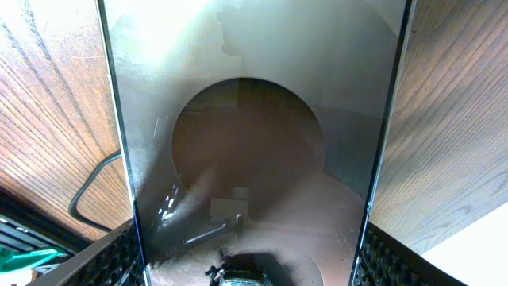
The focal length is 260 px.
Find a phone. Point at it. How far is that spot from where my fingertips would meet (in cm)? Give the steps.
Where the fingertips would meet: at (253, 234), depth ≈ 9.5 cm
Phone: at (255, 79), depth ≈ 7.3 cm
Ahead = object depth - fingertip depth = 7.3 - 9.5 = -2.2 cm
Right of the fingertips ≈ 0.1 cm
Down from the fingertips ≈ -5.2 cm
Total distance = √(ahead² + right² + down²) = √((-2.2)² + 0.1² + (-5.2)²) = 5.6 cm
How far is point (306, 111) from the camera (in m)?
0.075
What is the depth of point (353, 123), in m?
0.076
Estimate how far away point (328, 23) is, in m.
0.066
